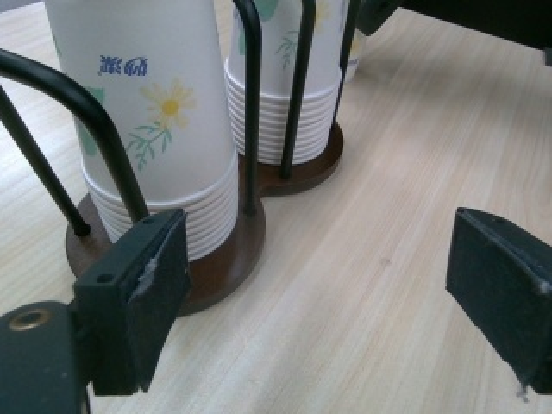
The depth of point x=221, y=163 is 17 cm.
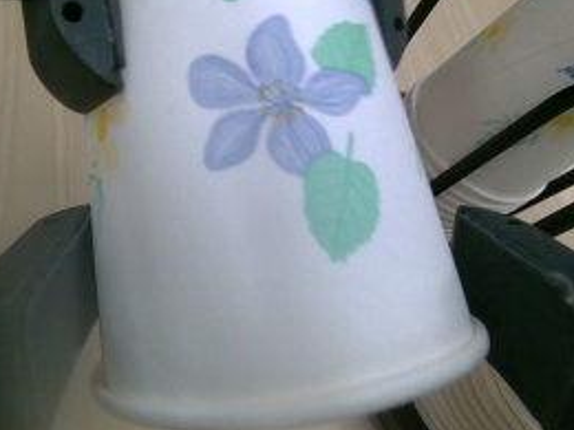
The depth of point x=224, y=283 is 6 cm.
